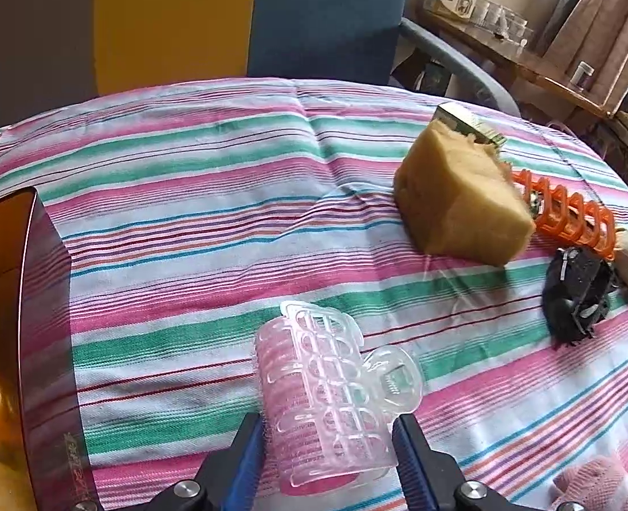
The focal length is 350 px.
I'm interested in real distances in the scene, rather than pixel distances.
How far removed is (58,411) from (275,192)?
0.172 meters

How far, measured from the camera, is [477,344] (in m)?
0.174

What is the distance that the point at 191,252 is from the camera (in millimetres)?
186

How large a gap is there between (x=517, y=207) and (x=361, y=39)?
763mm

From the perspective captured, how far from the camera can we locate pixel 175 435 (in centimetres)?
12.3

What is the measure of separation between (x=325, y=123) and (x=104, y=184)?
181 millimetres

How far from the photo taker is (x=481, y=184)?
0.184m

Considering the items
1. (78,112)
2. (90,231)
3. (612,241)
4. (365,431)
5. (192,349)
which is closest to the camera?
(365,431)

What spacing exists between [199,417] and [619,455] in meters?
0.253

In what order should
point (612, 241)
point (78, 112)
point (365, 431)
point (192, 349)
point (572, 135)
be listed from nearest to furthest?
point (365, 431) → point (192, 349) → point (612, 241) → point (78, 112) → point (572, 135)

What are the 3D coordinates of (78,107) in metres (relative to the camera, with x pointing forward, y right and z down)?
(0.282, -0.239, -0.167)

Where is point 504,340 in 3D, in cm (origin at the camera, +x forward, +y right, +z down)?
(17.8, 11.1, 4.5)

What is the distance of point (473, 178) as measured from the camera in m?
0.185

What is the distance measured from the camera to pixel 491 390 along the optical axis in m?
0.156

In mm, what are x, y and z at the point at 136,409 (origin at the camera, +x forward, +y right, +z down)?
(127, -77, 62)

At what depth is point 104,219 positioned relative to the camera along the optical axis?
194 mm

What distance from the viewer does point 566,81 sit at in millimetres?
799

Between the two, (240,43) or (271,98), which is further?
(240,43)

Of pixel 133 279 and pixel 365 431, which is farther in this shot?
pixel 133 279

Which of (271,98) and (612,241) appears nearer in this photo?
(612,241)

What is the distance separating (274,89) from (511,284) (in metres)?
0.275

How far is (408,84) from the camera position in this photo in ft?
3.740

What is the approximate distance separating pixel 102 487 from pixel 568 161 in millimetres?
556
